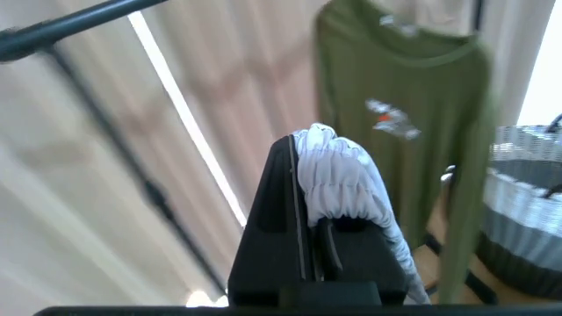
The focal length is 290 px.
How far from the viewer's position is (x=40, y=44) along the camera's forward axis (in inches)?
13.50

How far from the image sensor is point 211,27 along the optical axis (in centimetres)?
65.6

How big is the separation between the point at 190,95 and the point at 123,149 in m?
0.30

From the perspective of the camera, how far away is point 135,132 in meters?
0.73

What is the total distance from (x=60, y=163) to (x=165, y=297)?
2.184ft

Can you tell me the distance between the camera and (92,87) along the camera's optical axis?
627 mm

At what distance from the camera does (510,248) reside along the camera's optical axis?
2.740 feet

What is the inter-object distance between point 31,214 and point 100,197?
6.73 inches

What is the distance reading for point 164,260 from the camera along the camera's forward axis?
0.99 meters

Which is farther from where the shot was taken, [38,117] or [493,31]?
[493,31]

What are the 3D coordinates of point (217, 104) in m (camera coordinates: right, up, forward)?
(-0.161, 0.147, 0.767)

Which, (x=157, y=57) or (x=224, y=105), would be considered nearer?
(x=157, y=57)

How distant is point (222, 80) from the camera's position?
74.1 centimetres

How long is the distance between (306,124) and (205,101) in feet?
1.09

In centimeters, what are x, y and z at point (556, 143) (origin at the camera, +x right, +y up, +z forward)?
(84.9, 4.7, 85.8)

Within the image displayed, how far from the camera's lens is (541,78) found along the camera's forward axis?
1169 millimetres

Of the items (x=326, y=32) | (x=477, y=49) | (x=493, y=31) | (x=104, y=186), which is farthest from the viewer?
(x=493, y=31)

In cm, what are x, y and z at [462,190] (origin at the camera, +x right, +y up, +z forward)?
(31.3, -5.3, 48.0)

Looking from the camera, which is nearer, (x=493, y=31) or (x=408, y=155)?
(x=408, y=155)

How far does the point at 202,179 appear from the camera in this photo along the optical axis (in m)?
0.85

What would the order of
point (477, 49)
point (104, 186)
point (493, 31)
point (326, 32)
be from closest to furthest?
point (477, 49) → point (326, 32) → point (104, 186) → point (493, 31)

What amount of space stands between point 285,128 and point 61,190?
2.031ft

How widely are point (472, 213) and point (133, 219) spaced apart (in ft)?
2.79
